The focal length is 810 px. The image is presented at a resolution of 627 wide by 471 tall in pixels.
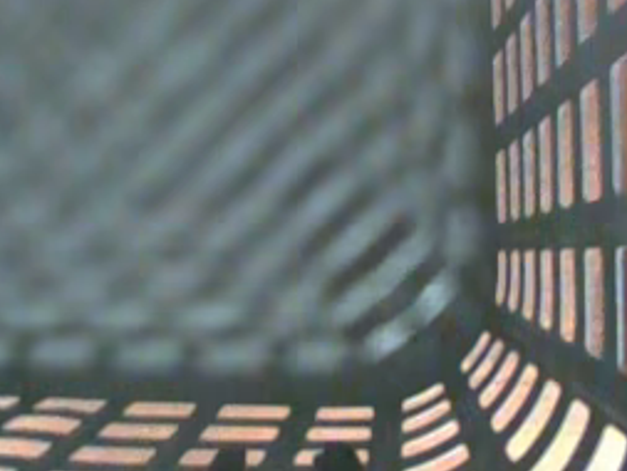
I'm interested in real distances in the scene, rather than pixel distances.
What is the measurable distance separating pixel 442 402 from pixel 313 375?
5.3 centimetres

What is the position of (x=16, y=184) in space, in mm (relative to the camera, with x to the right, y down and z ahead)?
(-129, -22, 345)

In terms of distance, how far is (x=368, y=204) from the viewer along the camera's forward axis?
321mm

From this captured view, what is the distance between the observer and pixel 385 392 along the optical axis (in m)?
0.317

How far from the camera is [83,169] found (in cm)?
34.0

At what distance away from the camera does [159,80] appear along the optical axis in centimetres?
33.6

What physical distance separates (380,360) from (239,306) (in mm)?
61

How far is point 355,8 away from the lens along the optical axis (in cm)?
32.3

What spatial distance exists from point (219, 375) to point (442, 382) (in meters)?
0.089

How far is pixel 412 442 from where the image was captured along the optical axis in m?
0.272

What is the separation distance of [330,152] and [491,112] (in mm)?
65

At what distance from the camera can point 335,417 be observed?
306 millimetres

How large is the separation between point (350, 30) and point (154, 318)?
5.61 inches

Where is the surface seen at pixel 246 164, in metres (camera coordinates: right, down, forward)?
(-0.028, -0.029, 0.329)

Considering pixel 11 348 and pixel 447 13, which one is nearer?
pixel 447 13

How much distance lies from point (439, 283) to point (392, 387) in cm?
4.4

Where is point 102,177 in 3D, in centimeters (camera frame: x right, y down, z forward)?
(-9.0, -2.5, 33.9)

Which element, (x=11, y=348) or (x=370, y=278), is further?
(x=11, y=348)

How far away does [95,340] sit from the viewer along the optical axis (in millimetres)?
337

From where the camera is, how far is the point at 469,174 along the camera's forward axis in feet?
1.030

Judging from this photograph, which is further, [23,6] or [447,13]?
[23,6]
